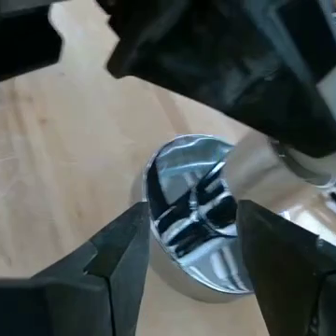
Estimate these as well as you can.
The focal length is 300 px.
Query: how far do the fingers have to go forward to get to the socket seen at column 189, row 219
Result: 4.7 centimeters in the pointing direction.
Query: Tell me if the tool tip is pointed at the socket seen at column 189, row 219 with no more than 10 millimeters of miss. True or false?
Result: false
